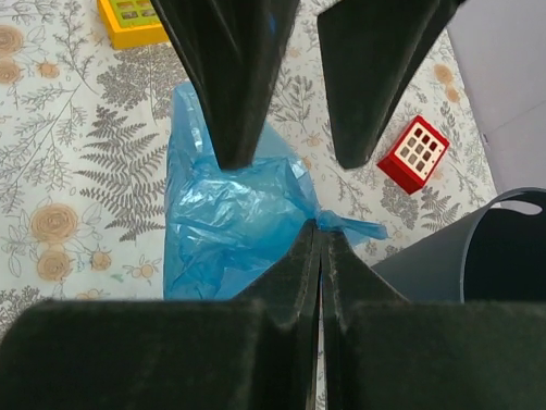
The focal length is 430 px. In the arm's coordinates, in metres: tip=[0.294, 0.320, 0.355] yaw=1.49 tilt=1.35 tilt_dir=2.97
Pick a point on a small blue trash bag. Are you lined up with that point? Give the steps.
Small blue trash bag: at (234, 222)
Where the gripper would land if lowered straight down: (189, 329)
Error right in the image ≈ -0.027 m, after correcting for the viewing angle (in raw pixels, the point is right of the landing spot)
Error up in the image ≈ 0.006 m
Image right, in the arm's axes = (cos(yaw), sin(yaw)) = (cos(1.49), sin(1.49)) = (0.081, 0.997)
Image up, in the arm's axes = (-sin(yaw), cos(yaw)) = (-0.997, 0.081)
Move = error right × image right + error up × image up = -0.027 × (0.081, 0.997) + 0.006 × (-0.997, 0.081) = (-0.008, -0.026) m
Target = tip + move = (0.294, 0.320) + (-0.008, -0.026) = (0.286, 0.294) m
Distance to move = √((-0.008)² + (-0.026)²) = 0.027 m
Lined up (within 0.02 m)? 0.027 ≥ 0.02, so no
